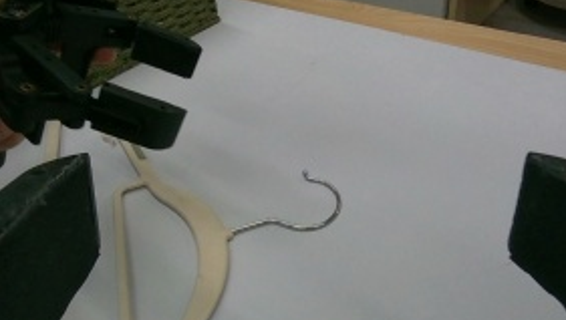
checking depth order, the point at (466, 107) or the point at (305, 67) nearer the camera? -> point at (466, 107)
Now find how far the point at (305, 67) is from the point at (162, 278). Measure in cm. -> 25.9
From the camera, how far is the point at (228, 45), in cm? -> 50.0
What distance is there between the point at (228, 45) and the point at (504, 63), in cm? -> 28.6
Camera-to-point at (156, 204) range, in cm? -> 31.7
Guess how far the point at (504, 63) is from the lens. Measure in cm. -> 40.4
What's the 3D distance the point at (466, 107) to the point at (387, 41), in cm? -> 13.4
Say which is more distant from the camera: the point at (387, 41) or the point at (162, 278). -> point at (387, 41)
